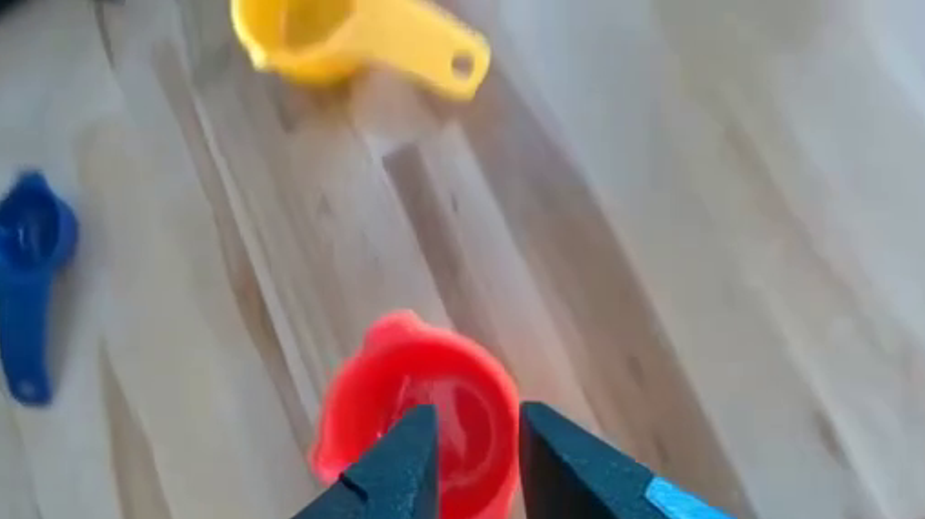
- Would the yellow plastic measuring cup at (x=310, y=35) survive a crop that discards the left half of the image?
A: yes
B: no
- B: no
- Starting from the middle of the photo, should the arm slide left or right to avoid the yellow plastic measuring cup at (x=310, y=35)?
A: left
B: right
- B: right
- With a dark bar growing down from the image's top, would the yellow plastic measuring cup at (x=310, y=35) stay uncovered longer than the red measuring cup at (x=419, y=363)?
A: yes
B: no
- B: no
